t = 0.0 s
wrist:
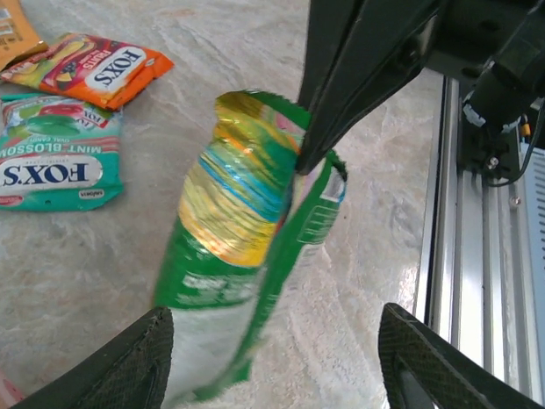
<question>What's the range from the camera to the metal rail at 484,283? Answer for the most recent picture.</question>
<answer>From where the picture was taken, the metal rail at 484,283 is about 33.4 centimetres away.</answer>
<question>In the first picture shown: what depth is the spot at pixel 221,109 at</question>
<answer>The spot at pixel 221,109 appears at a camera distance of 11.2 centimetres.</answer>
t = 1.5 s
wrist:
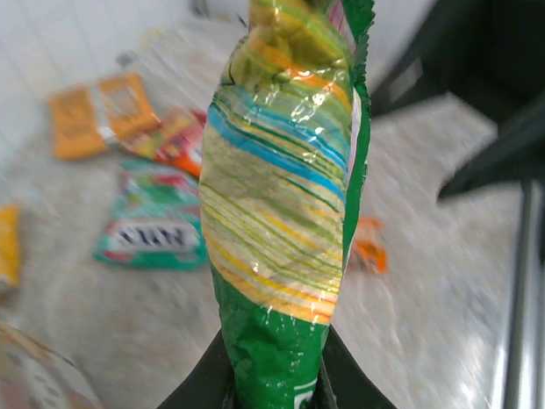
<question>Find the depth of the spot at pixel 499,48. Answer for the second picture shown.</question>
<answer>Along the camera's viewing axis, the spot at pixel 499,48 is 16.6 centimetres out.</answer>
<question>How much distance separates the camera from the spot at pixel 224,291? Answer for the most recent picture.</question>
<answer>The range from the camera to the spot at pixel 224,291 is 6.0 centimetres.</answer>
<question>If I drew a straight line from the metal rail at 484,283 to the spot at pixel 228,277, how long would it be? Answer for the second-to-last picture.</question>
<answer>Going straight from the metal rail at 484,283 to the spot at pixel 228,277 covers 30.7 centimetres.</answer>
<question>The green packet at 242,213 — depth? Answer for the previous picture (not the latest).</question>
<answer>The green packet at 242,213 has a depth from the camera of 12.1 centimetres.</answer>
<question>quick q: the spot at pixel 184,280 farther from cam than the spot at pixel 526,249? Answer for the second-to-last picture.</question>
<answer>No</answer>
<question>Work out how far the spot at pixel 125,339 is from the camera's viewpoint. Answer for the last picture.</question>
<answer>The spot at pixel 125,339 is at a depth of 35.4 centimetres.</answer>
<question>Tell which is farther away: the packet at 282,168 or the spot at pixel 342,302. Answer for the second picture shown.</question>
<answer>For the packet at 282,168 versus the spot at pixel 342,302, the deeper object is the spot at pixel 342,302.</answer>
